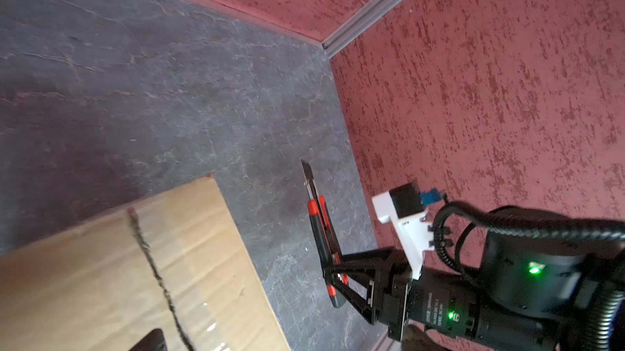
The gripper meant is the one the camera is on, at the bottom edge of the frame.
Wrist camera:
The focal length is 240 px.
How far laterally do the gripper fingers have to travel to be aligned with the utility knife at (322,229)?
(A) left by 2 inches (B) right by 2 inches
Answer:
B
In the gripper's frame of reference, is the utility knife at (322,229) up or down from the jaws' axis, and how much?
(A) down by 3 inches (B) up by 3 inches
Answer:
A
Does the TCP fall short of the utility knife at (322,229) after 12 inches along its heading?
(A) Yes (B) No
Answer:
B
